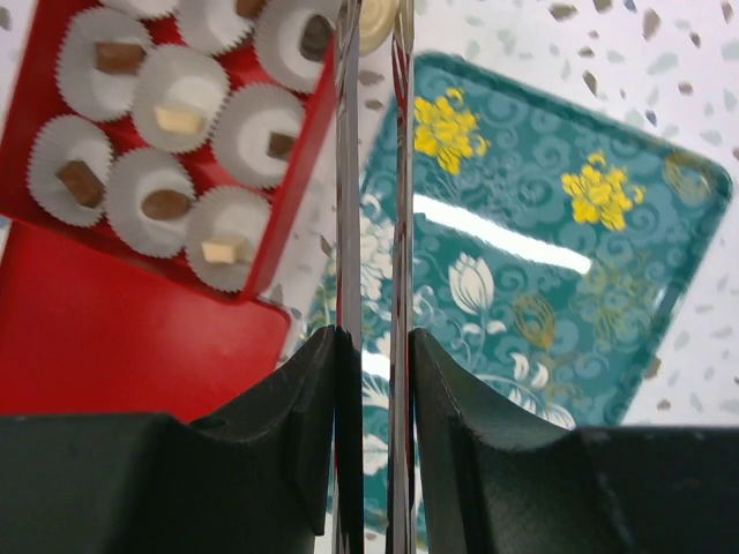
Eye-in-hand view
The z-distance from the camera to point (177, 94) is 0.36 metres.
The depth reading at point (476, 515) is 0.06 metres.
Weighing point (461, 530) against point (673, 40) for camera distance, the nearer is point (461, 530).
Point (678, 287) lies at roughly 0.36 metres from the camera.
